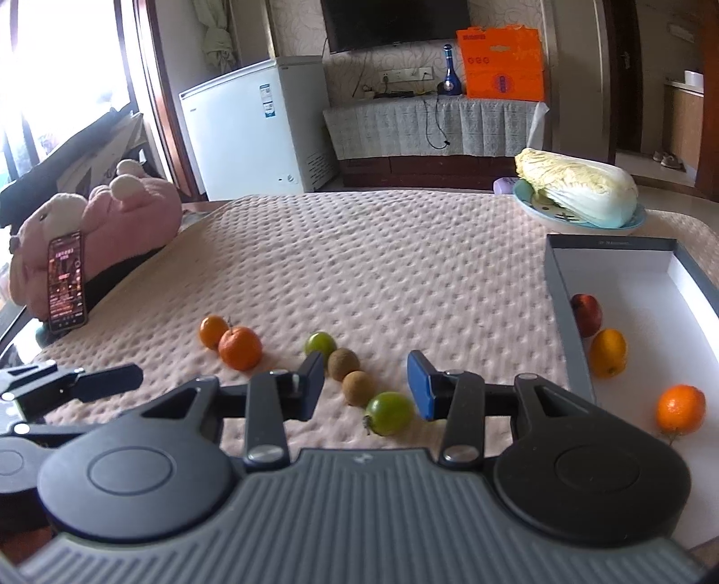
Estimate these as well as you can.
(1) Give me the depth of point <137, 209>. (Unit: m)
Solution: 0.463 m
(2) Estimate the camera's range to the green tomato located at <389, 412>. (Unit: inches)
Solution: 7.8 in
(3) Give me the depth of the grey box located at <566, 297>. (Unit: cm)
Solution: 22.3 cm
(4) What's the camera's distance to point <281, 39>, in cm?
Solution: 196.0 cm
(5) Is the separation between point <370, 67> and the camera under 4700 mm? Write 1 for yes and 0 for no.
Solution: 1
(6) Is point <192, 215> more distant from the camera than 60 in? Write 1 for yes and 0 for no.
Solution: 0
